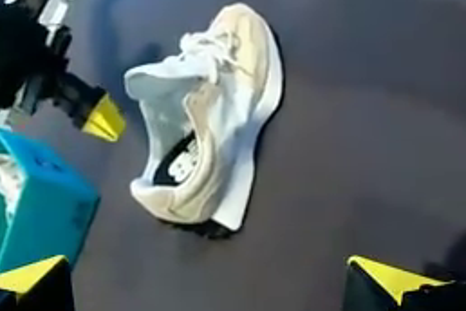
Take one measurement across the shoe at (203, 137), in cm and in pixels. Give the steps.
Actual size ≈ 21.6 cm
Endpoints: (203, 31), (203, 225)
Size in pixels = 225 - 31 = 194 px
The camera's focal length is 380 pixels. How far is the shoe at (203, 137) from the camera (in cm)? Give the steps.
Distance = focal length * actual size / size in pixels = 380 * 21.6 / 194 = 42.3 cm
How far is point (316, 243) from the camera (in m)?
0.351
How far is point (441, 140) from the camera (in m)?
0.301
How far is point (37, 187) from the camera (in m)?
0.548
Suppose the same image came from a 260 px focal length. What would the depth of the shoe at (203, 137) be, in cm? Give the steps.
Distance = focal length * actual size / size in pixels = 260 * 21.6 / 194 = 28.9 cm
